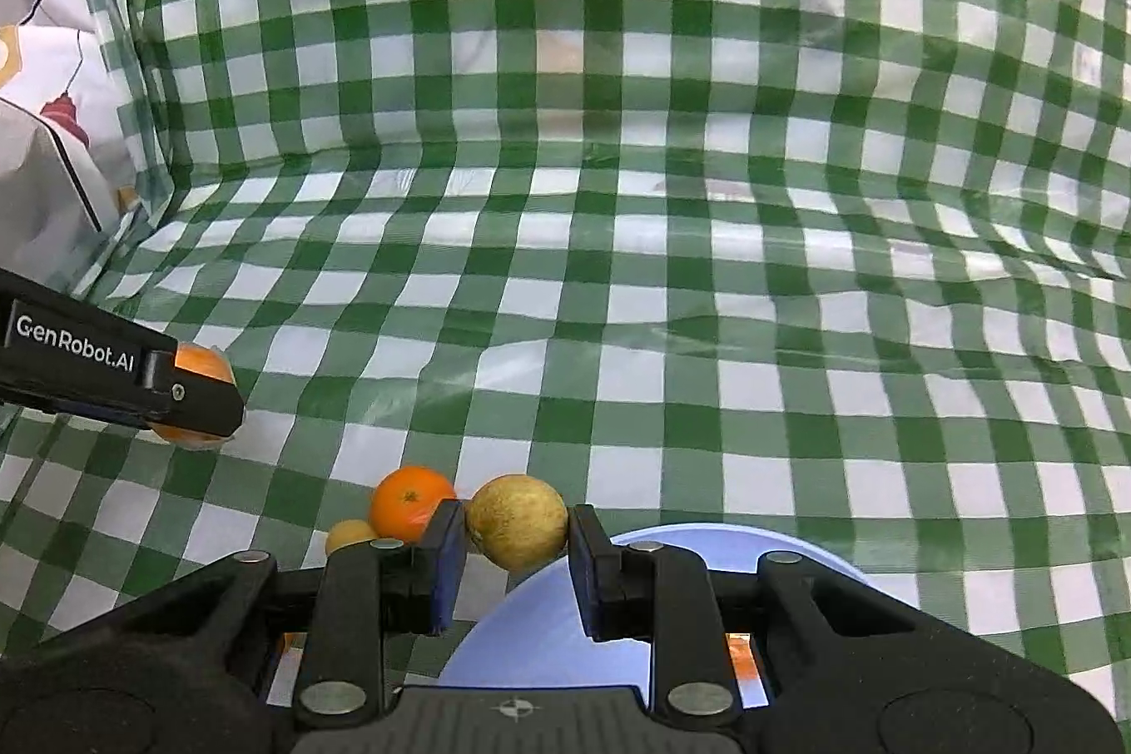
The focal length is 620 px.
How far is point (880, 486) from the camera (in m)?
0.25
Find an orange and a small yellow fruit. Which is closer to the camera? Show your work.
Orange: at (409, 495), depth ≈ 24.9 cm
Small yellow fruit: at (516, 513), depth ≈ 13.5 cm
Depths: 13.5 < 24.9
Closer to the camera: small yellow fruit
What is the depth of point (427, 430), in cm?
29.8
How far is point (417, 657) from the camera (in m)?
0.23
